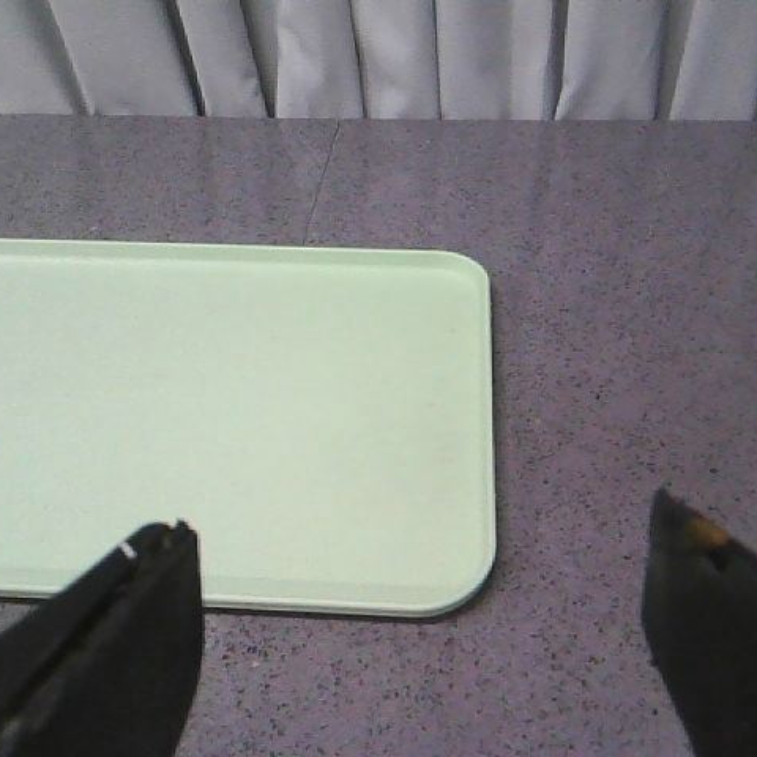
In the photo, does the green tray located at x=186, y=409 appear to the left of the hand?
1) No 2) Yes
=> 2
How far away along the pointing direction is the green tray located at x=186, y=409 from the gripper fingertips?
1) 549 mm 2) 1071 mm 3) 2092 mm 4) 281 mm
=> 4
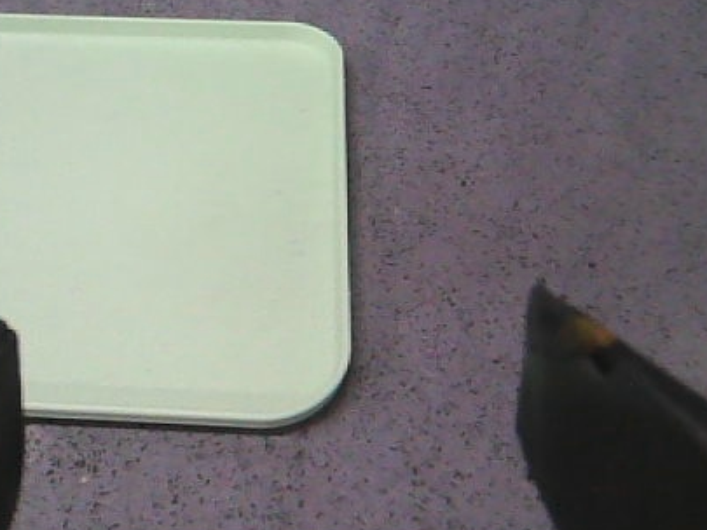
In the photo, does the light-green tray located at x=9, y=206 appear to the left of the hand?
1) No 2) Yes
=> 2
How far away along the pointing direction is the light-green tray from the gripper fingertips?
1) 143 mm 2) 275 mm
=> 2
